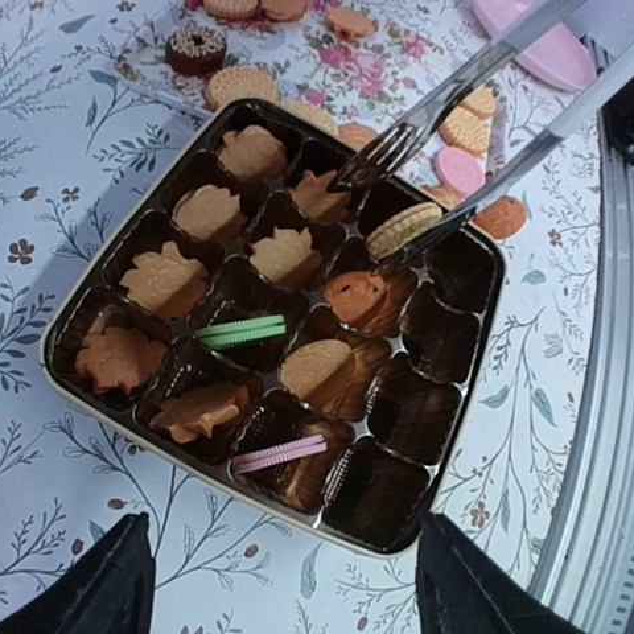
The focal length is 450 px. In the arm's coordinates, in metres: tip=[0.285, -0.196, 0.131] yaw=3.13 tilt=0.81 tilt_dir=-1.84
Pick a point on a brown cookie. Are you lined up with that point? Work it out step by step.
Brown cookie: pixel (119, 357)
Going straight down, the gripper lands at: (221, 495)
Offset right in the image ≈ -0.050 m
Offset up in the image ≈ 0.060 m
Image right, in the arm's axes = (cos(yaw), sin(yaw)) = (cos(3.13), sin(3.13)) = (-1.000, 0.012)
Image up, in the arm's axes = (-sin(yaw), cos(yaw)) = (-0.012, -1.000)
Move = offset right × image right + offset up × image up = -0.050 × (-1.000, 0.012) + 0.060 × (-0.012, -1.000) = (0.049, -0.061) m
Goal = tip + move = (0.285, -0.196) + (0.049, -0.061) = (0.334, -0.257) m
Distance to move = √(0.049² + (-0.061)²) = 0.078 m
Lined up (within 0.02 m)? 0.078 ≥ 0.02, so no
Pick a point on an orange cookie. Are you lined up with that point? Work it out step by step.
Orange cookie: pixel (321, 205)
Going straight down, the gripper lands at: (221, 495)
Offset right in the image ≈ 0.043 m
Offset up in the image ≈ 0.146 m
Image right, in the arm's axes = (cos(yaw), sin(yaw)) = (cos(3.13), sin(3.13)) = (-1.000, 0.012)
Image up, in the arm's axes = (-sin(yaw), cos(yaw)) = (-0.012, -1.000)
Move = offset right × image right + offset up × image up = 0.043 × (-1.000, 0.012) + 0.146 × (-0.012, -1.000) = (-0.045, -0.145) m
Goal = tip + move = (0.285, -0.196) + (-0.045, -0.145) = (0.240, -0.341) m
Distance to move = √((-0.045)² + (-0.145)²) = 0.152 m
Lined up (within 0.02 m)? 0.152 ≥ 0.02, so no
